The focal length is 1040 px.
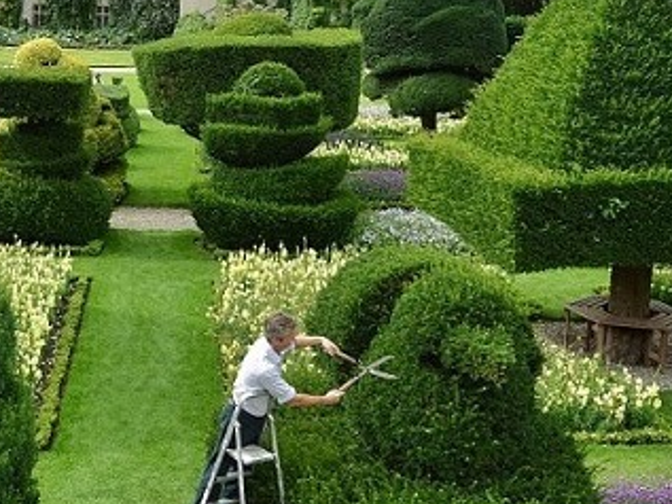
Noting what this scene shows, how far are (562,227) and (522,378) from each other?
438 cm

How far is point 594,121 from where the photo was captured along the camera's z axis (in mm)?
10891

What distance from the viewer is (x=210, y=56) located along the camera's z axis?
18.9 metres

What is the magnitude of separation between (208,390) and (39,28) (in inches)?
1788

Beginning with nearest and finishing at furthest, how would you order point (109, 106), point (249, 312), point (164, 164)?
point (249, 312) → point (109, 106) → point (164, 164)

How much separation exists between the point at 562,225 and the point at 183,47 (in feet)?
33.9

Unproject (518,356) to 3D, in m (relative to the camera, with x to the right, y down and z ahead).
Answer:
(1.04, 0.60, 6.55)

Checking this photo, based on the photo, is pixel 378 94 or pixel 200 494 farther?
pixel 378 94

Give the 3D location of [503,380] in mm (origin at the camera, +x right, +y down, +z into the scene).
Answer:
(919, 714, 6328)

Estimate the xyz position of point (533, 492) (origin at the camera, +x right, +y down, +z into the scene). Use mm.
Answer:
(1126, 1408, 6698)

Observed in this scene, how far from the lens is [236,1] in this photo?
150 ft

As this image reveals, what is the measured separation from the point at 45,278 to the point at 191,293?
2.03 m

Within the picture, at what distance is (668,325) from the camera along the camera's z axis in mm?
12336

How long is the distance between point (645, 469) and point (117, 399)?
15.9 ft

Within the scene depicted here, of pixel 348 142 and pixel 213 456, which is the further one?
pixel 348 142

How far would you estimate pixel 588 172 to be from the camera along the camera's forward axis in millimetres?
10774

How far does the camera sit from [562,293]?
50.2ft

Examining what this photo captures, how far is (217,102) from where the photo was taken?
1565cm

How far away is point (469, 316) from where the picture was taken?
21.1ft

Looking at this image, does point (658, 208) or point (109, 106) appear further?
point (109, 106)

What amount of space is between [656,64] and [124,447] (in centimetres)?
643

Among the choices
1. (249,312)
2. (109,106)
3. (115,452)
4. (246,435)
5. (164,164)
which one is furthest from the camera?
(164,164)

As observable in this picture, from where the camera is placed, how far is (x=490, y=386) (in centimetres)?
645
